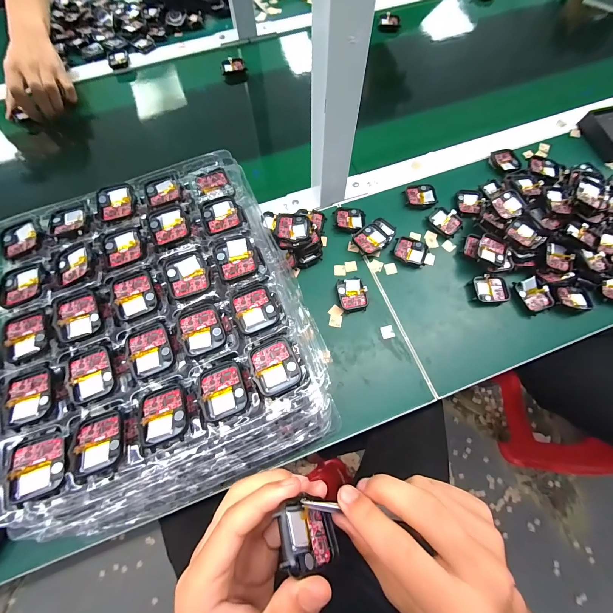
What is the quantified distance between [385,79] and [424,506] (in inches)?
49.80

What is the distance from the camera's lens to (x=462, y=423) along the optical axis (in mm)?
1002

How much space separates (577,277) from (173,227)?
0.491 m

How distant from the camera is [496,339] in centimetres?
35.4

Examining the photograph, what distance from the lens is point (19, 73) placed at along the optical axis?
458mm

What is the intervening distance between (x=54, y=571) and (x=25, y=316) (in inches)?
44.47

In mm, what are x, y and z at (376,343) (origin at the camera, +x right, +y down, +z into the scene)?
(88, 47, 351)

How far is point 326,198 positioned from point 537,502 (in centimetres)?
121.9

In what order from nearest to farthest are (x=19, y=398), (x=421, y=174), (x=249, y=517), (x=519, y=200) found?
(x=249, y=517)
(x=19, y=398)
(x=519, y=200)
(x=421, y=174)

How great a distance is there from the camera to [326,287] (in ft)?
1.245

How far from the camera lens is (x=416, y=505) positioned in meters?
0.159

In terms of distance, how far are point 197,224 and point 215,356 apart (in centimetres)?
14.3

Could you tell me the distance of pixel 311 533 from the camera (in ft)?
0.562

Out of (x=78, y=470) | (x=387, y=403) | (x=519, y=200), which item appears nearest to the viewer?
(x=78, y=470)

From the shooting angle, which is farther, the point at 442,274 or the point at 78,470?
the point at 442,274

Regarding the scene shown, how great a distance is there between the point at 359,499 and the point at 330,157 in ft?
1.131

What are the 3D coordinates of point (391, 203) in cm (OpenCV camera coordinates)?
(12.8, -15.5, 42.3)

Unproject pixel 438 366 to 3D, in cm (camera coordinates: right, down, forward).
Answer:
(16.1, 7.3, 34.2)

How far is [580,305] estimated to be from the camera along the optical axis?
13.97 inches

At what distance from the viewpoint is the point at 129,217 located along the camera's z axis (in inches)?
11.68

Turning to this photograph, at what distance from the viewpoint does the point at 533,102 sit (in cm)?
51.4

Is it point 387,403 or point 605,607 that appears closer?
point 387,403

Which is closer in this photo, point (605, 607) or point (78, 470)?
point (78, 470)
